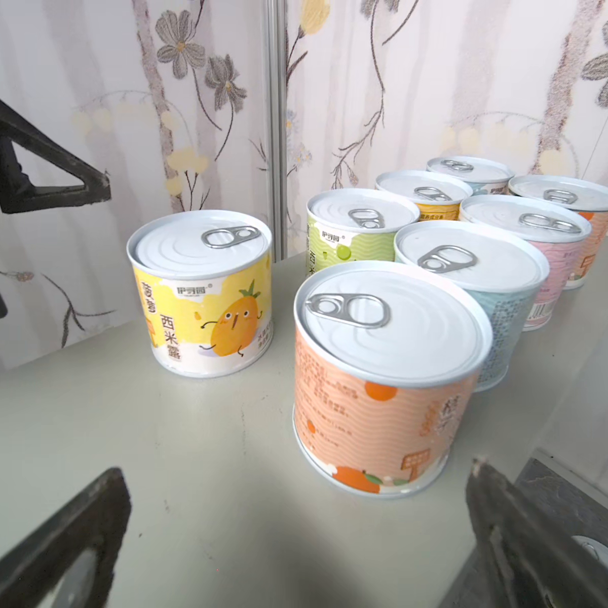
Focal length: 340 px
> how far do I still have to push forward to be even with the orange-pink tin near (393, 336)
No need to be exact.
0.05 meters
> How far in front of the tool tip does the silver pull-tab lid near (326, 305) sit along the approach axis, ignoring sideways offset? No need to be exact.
0.06 meters
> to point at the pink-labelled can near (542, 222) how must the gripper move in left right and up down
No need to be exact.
right by 0.16 meters and up by 0.03 meters
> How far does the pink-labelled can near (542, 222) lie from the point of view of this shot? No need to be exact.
0.22 meters
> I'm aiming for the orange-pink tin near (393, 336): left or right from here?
right
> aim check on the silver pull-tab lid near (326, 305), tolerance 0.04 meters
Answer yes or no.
yes
